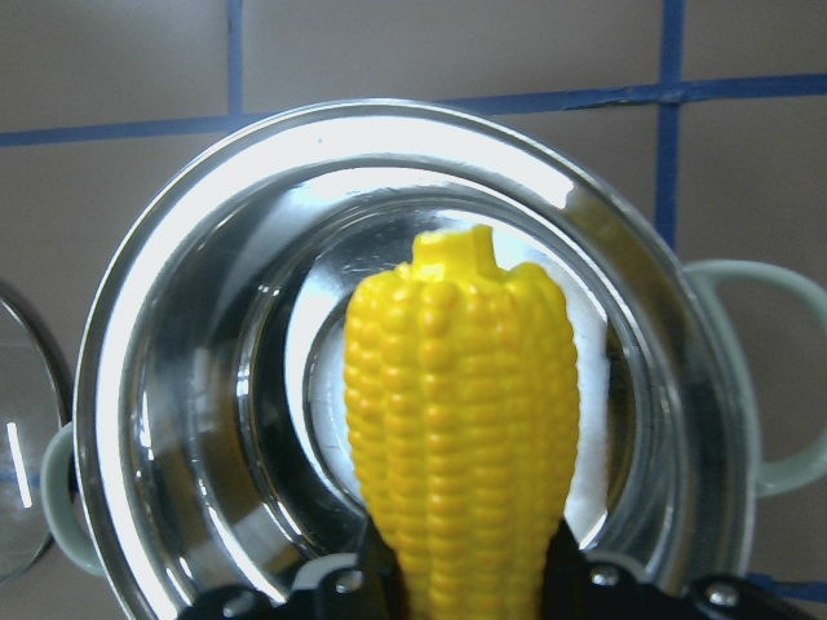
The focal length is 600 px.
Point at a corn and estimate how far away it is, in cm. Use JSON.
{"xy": [463, 397], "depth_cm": 10.5}
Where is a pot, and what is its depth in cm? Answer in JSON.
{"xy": [208, 432], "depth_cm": 24.4}
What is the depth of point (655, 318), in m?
0.153
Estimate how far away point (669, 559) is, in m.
0.167
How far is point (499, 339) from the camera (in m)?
0.107
